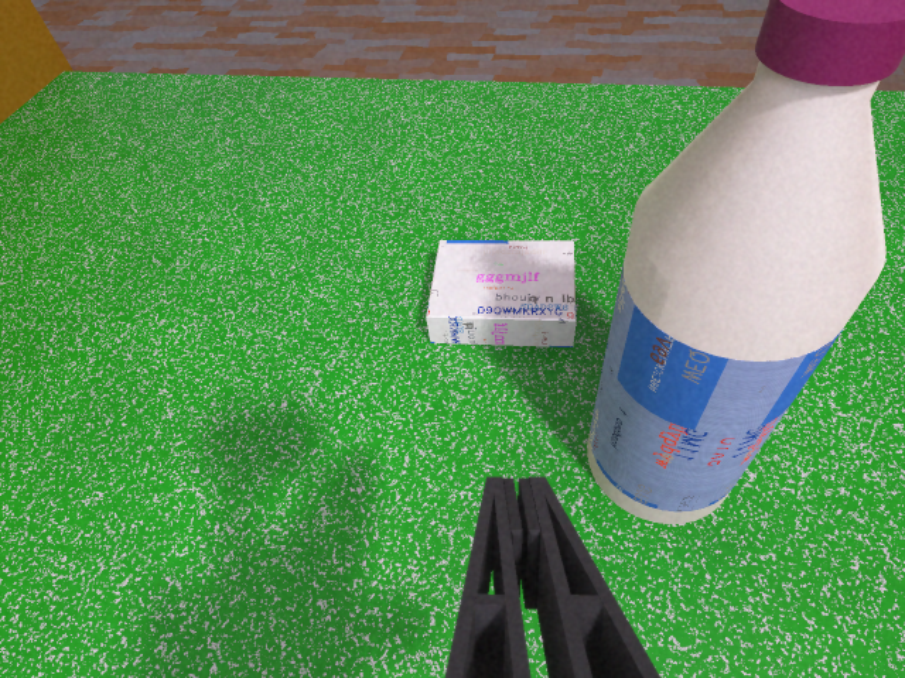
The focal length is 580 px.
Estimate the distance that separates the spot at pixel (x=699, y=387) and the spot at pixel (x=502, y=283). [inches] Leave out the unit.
6.6
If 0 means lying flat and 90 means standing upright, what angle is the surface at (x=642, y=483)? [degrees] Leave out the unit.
90
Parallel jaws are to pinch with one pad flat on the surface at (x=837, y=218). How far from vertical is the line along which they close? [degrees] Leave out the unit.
63
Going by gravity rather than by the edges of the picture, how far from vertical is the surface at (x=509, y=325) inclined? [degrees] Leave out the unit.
2
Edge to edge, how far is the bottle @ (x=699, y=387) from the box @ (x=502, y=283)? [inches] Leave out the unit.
1.7
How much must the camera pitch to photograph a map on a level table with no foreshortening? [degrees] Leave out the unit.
39
